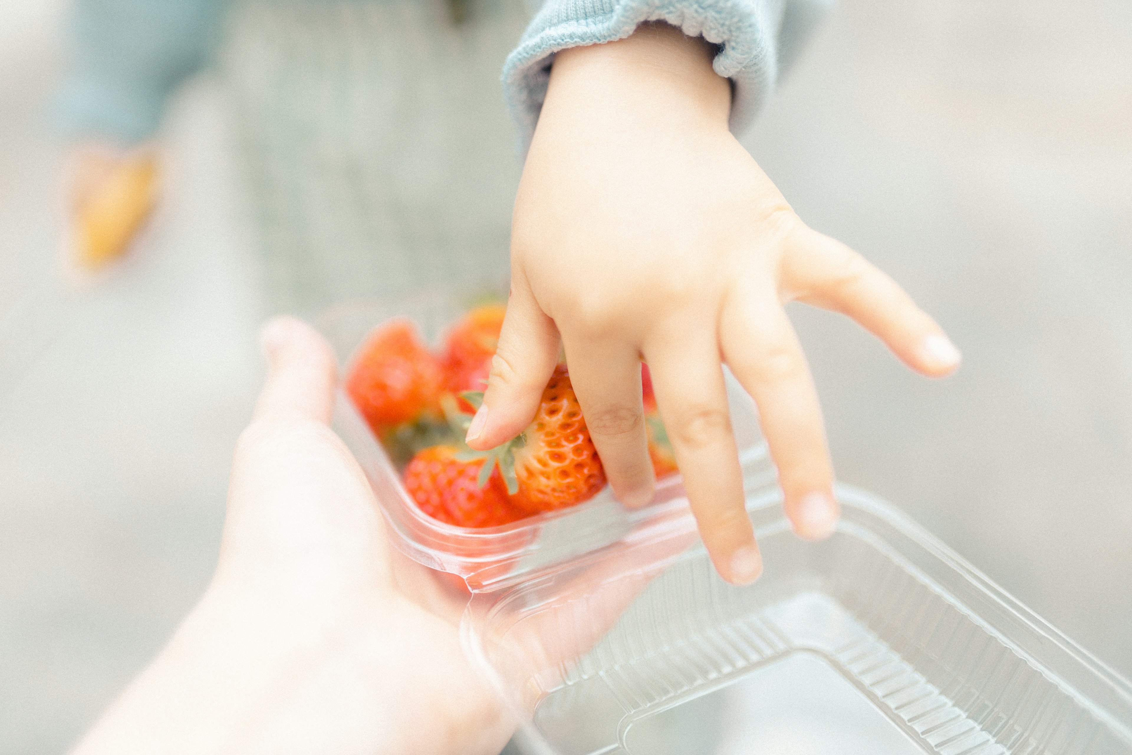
The span of the strawberry at (550, 453) from edge to edge is 2.8 centimeters.
The photo places the strawberry at (550, 453) at a depth of 21.8 centimeters.
